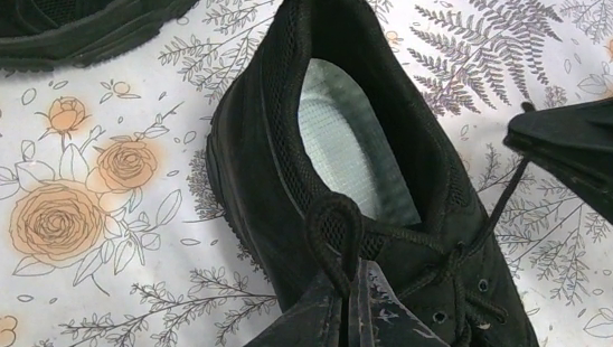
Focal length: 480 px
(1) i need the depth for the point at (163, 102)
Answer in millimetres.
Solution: 269
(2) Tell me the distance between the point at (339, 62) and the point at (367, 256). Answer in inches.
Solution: 3.5
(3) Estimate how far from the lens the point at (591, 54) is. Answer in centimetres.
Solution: 34.3
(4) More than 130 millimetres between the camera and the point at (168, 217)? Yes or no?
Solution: yes
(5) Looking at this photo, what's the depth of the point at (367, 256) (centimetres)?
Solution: 15.4
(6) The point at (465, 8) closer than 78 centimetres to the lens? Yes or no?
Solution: yes
